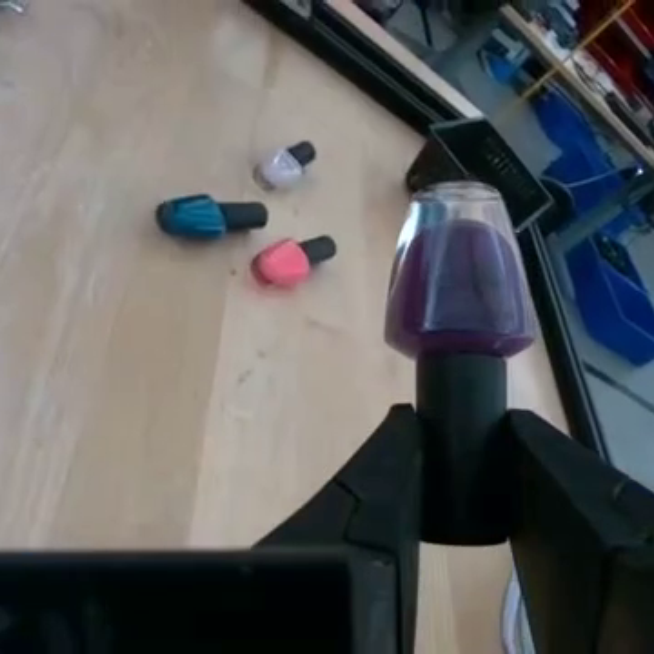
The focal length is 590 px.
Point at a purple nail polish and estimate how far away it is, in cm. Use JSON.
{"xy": [455, 293], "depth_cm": 9.9}
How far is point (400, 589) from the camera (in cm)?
6.1
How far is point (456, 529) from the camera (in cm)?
9.4
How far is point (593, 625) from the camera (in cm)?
6.2
